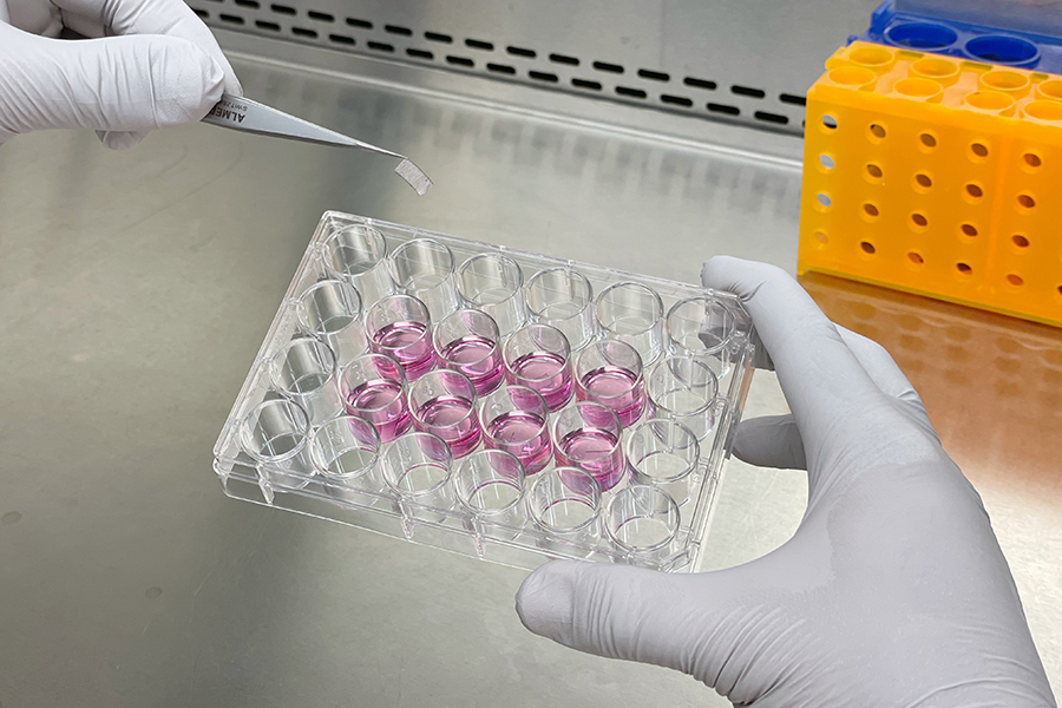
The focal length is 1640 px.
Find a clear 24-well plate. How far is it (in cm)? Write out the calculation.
Position in the image: (539, 472)
Edge pixels: (247, 378), (733, 425)
Size in the image = √((733 - 247)² + (425 - 378)²) = 488 px
True size ≈ 13.6 cm
Depth = focal length · true size / size in the image = 1640 · 13.6 / 488 = 45.7 cm
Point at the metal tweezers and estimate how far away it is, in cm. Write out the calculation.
Position in the image: (300, 131)
Edge pixels: (212, 107), (427, 176)
Size in the image = √((427 - 212)² + (176 - 107)²) = 226 px
True size ≈ 6.4 cm
Depth = focal length · true size / size in the image = 1640 · 6.4 / 226 = 46.4 cm
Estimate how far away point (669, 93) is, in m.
0.57
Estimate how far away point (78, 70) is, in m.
0.45
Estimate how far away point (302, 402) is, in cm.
46.0
